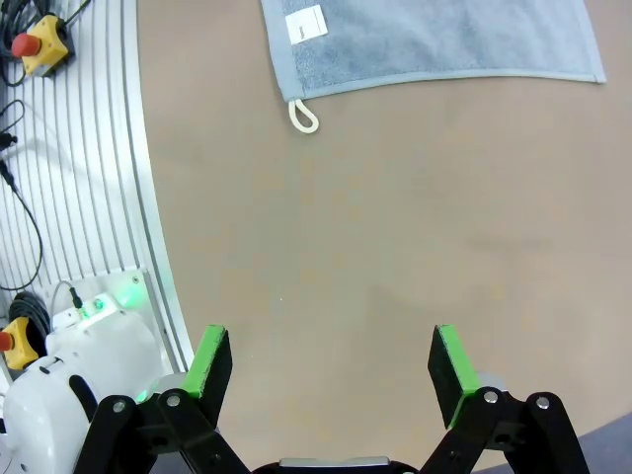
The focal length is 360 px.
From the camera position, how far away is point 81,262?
19.29 inches

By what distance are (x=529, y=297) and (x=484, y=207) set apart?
10.6 cm

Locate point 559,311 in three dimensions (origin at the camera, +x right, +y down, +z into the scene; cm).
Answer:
(25.4, 6.9, 31.3)

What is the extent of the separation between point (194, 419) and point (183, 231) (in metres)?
0.258

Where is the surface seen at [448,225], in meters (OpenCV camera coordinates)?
(0.117, -0.018, 0.306)

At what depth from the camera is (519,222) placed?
300 mm

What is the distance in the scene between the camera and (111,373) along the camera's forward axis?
0.388m

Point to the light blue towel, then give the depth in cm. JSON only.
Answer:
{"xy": [434, 40], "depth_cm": 27.4}

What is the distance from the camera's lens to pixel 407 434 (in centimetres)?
34.9

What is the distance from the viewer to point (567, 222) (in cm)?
29.6

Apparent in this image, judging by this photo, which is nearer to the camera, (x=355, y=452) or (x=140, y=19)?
(x=140, y=19)

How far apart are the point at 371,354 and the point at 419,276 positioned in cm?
8.7

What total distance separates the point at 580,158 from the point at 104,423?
0.406 meters

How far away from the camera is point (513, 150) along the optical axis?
0.946ft

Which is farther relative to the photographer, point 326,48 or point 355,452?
point 355,452

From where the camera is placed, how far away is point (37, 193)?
476 millimetres

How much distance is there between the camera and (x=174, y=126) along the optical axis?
0.998ft
